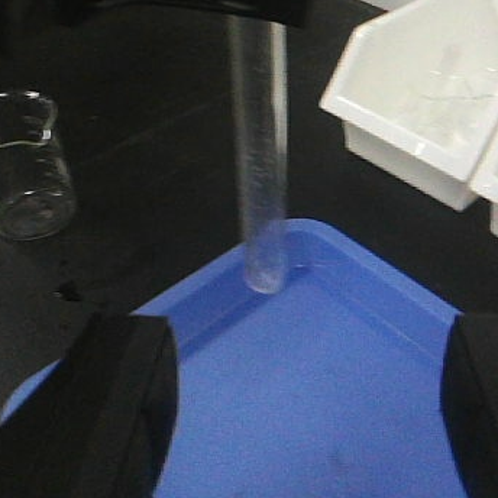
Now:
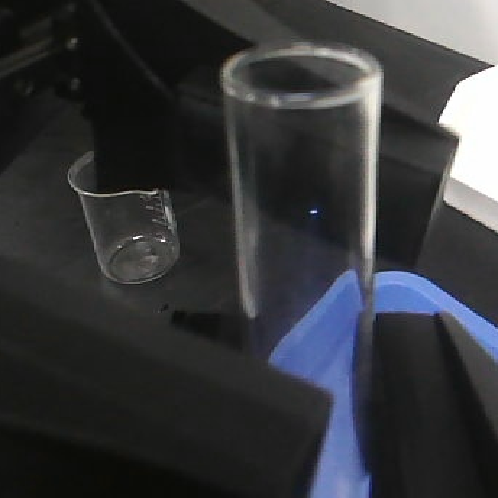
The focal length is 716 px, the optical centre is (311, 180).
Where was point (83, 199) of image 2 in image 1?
out of view
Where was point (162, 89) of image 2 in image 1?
moved
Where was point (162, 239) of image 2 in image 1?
[57, 193]
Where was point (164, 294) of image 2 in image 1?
[59, 251]
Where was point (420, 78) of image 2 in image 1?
[322, 26]
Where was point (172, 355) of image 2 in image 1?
on the gripper
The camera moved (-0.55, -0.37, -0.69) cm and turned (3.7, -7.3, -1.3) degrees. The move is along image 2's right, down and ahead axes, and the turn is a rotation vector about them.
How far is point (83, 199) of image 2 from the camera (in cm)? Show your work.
Same point in image 1: out of view, so can't triangulate
Depth ~ 55.1 cm
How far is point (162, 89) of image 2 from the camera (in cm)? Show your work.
Same point in image 1: it moved, so can't triangulate
Depth ~ 15.8 cm
